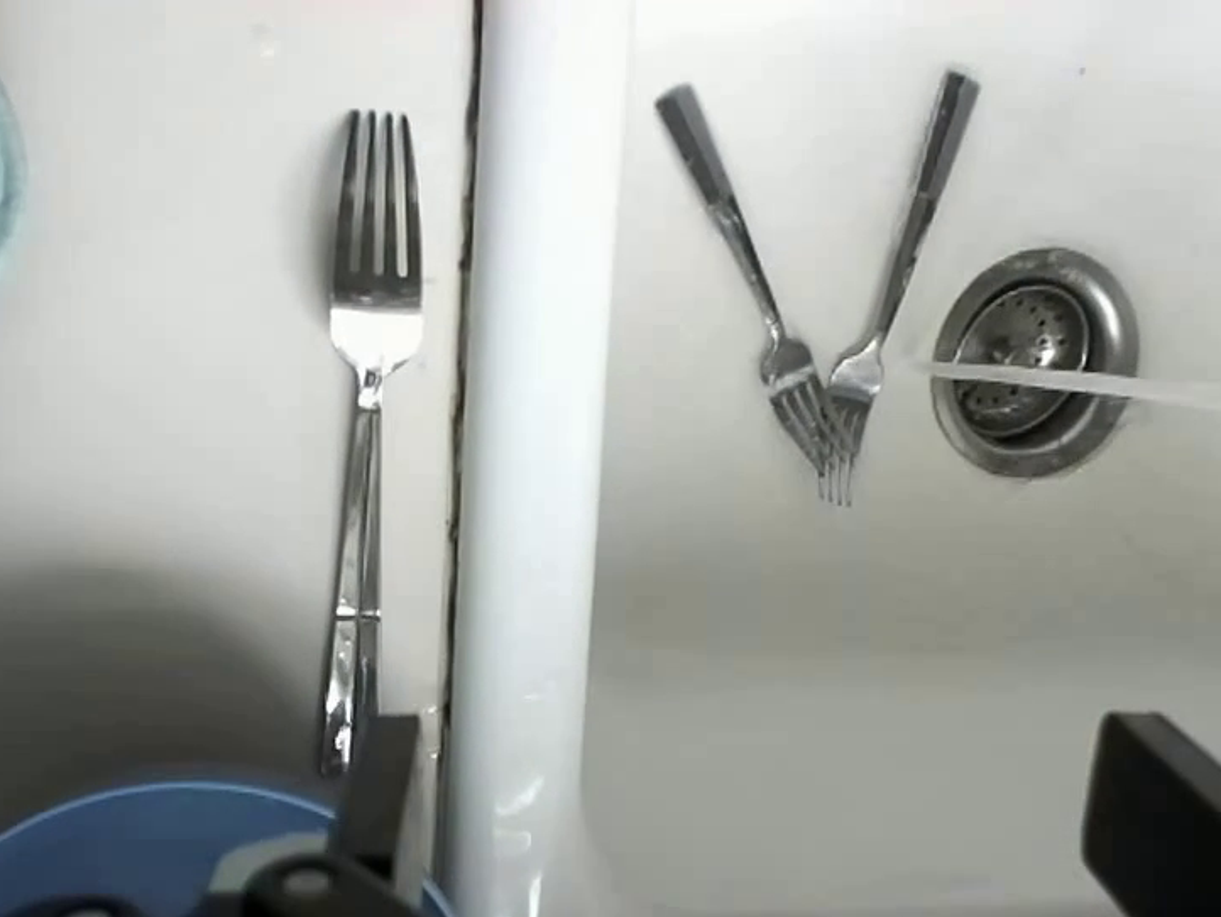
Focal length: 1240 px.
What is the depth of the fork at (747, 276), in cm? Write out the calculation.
Physical size ≈ 19.8 cm
Endpoints: (670, 90), (836, 488)
Size in pixels = √((836 - 670)² + (488 - 90)²) = 431 px
Distance = focal length · physical size / size in pixels = 1240 · 19.8 / 431 = 57.0 cm
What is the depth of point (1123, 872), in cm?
15.2
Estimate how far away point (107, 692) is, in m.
0.381
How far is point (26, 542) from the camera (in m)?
0.365
